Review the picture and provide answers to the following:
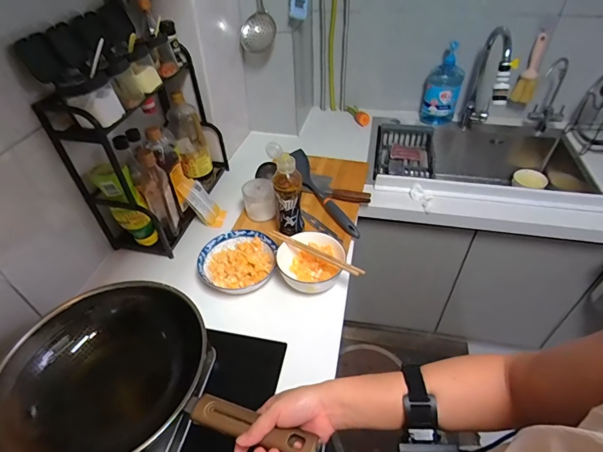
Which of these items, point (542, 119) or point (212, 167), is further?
point (542, 119)

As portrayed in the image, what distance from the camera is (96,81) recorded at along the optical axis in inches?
25.71

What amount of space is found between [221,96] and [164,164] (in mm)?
427

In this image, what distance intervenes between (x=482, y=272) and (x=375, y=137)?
589 mm

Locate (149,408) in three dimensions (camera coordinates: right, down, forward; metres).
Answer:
(-0.242, 0.290, 0.578)

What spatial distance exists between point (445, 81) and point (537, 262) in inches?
26.62

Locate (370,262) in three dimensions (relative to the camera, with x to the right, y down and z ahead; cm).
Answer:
(23.9, 12.4, 125.5)

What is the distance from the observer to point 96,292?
2.094 feet

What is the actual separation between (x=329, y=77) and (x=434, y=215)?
27.52 inches

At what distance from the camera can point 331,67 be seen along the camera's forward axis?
1.347 meters

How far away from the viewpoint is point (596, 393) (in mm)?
259

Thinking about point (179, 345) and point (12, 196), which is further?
point (12, 196)

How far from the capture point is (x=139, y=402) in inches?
22.67

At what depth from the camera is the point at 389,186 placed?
1.057m

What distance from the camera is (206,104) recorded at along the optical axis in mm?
1017

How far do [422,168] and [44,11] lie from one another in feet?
3.714

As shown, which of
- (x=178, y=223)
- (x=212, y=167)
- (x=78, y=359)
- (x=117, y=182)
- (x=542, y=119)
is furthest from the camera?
(x=542, y=119)

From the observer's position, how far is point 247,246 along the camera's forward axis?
870 mm

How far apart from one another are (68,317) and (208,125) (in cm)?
63.2

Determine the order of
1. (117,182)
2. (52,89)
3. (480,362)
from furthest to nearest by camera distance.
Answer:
(117,182)
(52,89)
(480,362)

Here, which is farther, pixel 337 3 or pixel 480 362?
pixel 337 3

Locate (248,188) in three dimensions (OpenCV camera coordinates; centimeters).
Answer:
(-13.5, -9.4, 92.5)

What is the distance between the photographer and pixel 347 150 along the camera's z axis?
1.412 m
